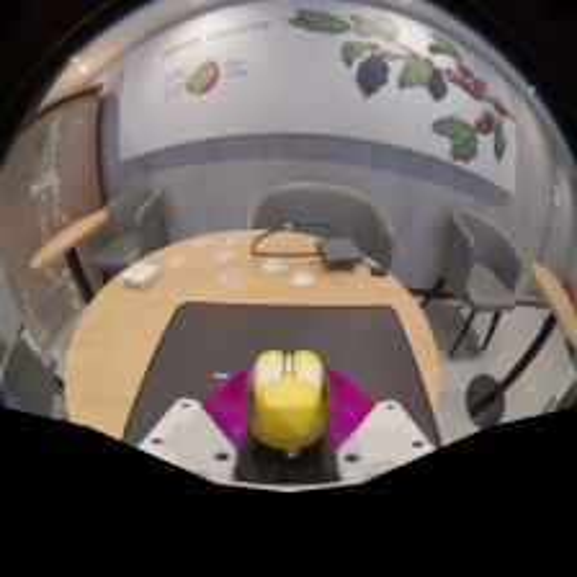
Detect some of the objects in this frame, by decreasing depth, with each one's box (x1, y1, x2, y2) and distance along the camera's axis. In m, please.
- gray chair: [88, 188, 167, 281]; 1.433 m
- gray chair: [247, 183, 394, 270]; 1.031 m
- small paper sticker: [211, 250, 237, 263]; 0.411 m
- small paper sticker: [260, 260, 286, 273]; 0.386 m
- small paper sticker: [291, 270, 314, 286]; 0.363 m
- small paper sticker: [219, 270, 240, 283]; 0.358 m
- black desk mat: [124, 304, 440, 484]; 0.245 m

